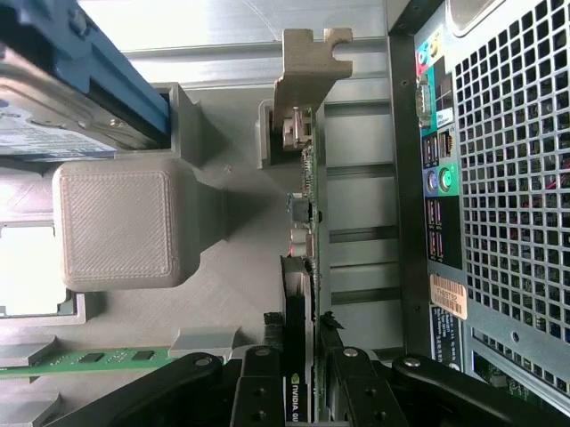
Operator: Find the depth of point (384, 343). Measure in mm.
Robot: 226
Operator: Distance between point (59, 85) and point (21, 406) please
Measure in mm.
Robot: 209
Operator: How far is point (59, 85) from me, looking through this camera (mm)?
Robot: 91
Operator: Estimate the real-world distance between point (76, 77) and point (224, 205). Measure in mm.
Robot: 127
Operator: nearer the camera? point (76, 77) or point (224, 205)
Robot: point (76, 77)
Operator: how much further back is point (21, 406) compared to point (551, 133)
Measure in mm.
Robot: 92
Operator: please estimate depth for point (53, 285)
Measure in mm.
Robot: 196
Operator: Compute the norm of the vector from point (551, 133) to point (384, 343). Measure in mm.
Robot: 159
